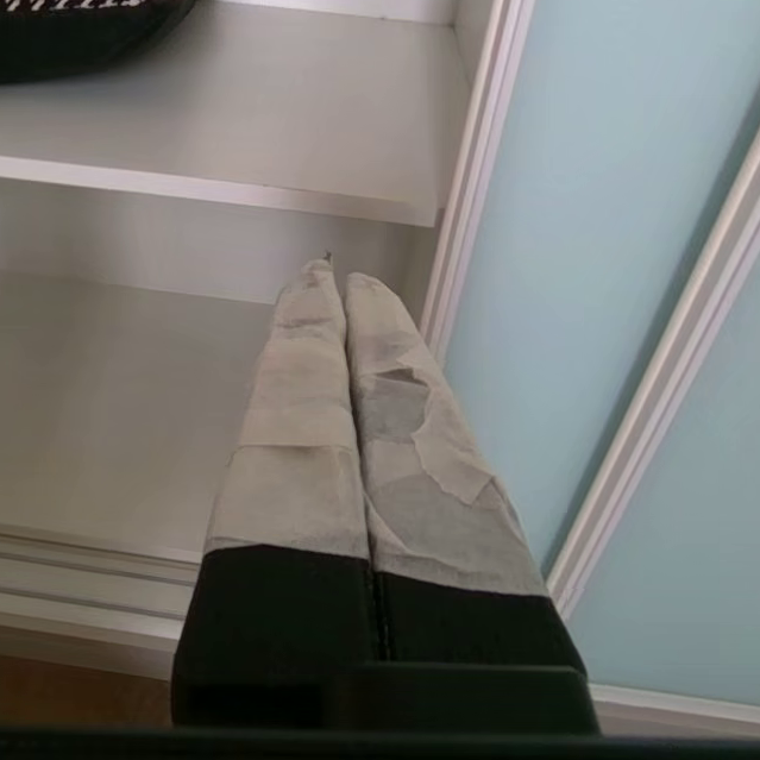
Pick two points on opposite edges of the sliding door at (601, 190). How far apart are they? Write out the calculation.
Physical span ≈ 14.4 cm
Opposite edges: (499, 142), (701, 237)
Span in the image = √((701 - 499)² + (237 - 142)²) = 223 px
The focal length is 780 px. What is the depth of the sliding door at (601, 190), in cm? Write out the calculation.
Distance = focal length × physical span / span in the image = 780 × 14.4 / 223 = 50.4 cm
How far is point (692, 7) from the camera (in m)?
0.410
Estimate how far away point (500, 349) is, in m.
0.563
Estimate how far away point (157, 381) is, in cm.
102.5
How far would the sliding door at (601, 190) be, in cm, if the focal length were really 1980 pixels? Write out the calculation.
Distance = focal length × physical span / span in the image = 1980 × 14.4 / 223 = 127.9 cm
